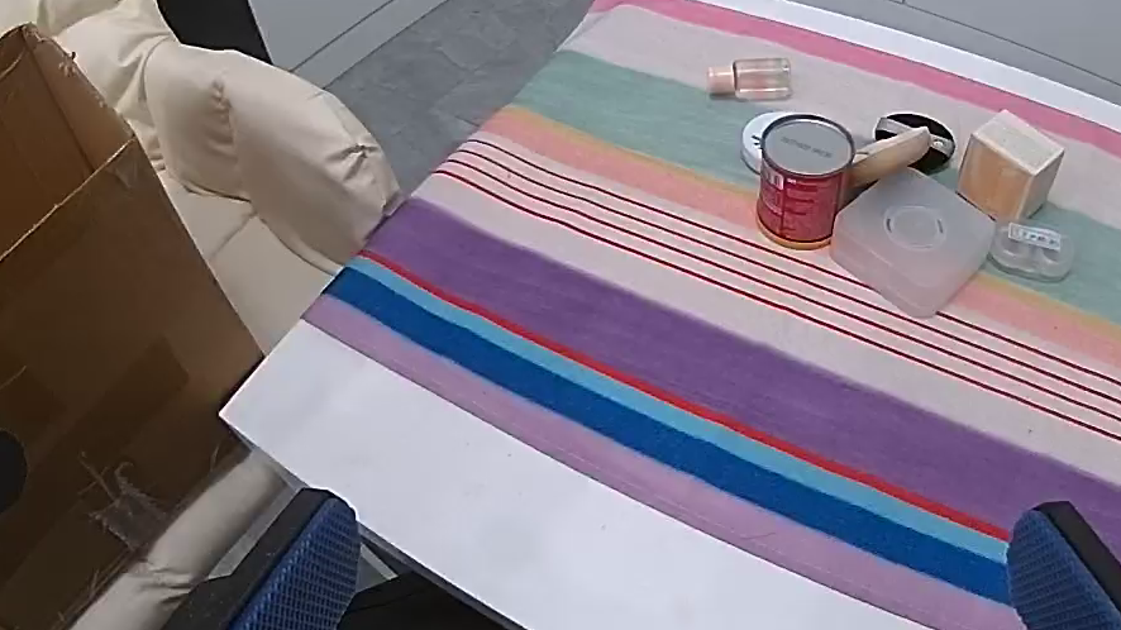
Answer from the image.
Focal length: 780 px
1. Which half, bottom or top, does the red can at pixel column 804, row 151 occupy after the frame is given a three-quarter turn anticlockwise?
bottom
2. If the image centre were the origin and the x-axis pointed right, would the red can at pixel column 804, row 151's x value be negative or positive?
positive
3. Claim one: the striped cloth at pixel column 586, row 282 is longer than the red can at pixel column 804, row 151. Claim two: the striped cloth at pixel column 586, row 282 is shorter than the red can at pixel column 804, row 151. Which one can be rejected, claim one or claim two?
claim two
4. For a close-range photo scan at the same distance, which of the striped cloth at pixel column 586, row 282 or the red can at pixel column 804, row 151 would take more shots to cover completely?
the striped cloth
